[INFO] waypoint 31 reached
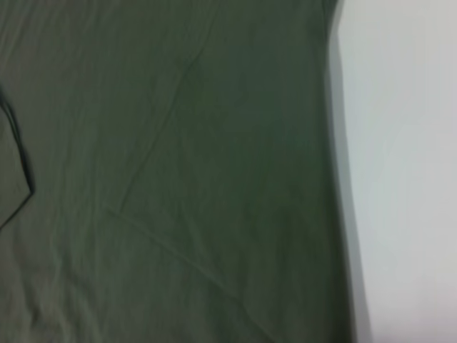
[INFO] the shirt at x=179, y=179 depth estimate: 0.286 meters.
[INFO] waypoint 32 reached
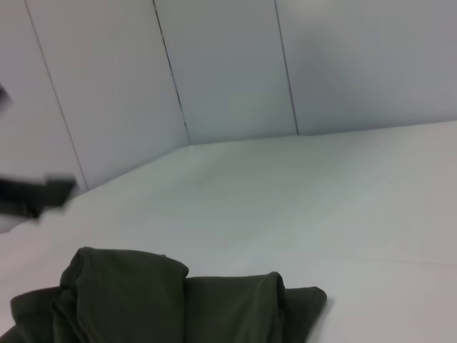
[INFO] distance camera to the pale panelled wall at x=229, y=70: 1.175 meters.
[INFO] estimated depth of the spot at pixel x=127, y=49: 1.190 meters.
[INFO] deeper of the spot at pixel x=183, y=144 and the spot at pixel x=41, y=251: The spot at pixel x=183, y=144.
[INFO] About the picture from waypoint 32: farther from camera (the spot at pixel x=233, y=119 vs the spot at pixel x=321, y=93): The spot at pixel x=233, y=119.
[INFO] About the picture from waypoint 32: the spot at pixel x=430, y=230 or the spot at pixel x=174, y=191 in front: The spot at pixel x=430, y=230.
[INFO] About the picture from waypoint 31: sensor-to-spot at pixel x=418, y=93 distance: 0.209 meters.
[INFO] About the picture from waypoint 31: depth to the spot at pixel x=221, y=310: 0.242 meters.
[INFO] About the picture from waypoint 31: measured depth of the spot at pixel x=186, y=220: 0.274 meters.
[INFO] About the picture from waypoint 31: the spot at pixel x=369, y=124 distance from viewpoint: 0.220 meters.
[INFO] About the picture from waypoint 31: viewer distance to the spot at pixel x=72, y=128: 0.381 meters.
